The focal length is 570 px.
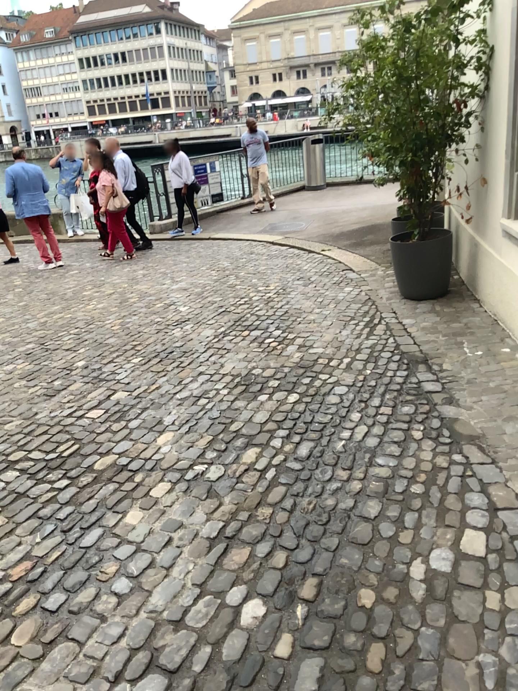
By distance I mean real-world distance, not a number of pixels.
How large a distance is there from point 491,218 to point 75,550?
3.65m

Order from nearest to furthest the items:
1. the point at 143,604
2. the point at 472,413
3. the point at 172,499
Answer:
the point at 143,604
the point at 172,499
the point at 472,413

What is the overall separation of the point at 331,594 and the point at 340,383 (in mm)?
1766

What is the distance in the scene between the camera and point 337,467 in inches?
108

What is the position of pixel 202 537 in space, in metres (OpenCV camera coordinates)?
(-0.23, 0.81, 2.32)

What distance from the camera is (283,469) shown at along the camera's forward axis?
2752 mm

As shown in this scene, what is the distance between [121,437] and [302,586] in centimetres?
151

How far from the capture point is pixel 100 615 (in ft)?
6.48

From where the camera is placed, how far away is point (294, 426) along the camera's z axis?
10.3ft

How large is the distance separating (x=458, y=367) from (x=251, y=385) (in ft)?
4.38

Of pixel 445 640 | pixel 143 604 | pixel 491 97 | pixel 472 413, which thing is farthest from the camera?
pixel 491 97

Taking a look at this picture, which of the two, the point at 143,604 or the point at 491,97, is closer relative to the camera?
the point at 143,604

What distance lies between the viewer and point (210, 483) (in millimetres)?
2686

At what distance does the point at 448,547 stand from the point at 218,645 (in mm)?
915

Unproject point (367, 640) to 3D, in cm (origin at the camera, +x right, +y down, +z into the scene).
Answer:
(34, 94, 179)

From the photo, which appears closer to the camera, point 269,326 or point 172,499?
point 172,499

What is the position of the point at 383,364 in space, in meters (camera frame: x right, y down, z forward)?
(0.84, 0.18, 3.83)

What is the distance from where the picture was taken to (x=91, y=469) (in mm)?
2881

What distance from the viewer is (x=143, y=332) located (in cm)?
493

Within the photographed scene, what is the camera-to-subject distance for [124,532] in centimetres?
239

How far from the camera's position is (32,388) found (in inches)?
156

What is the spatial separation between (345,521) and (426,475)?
49 cm

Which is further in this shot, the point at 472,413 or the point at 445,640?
the point at 472,413
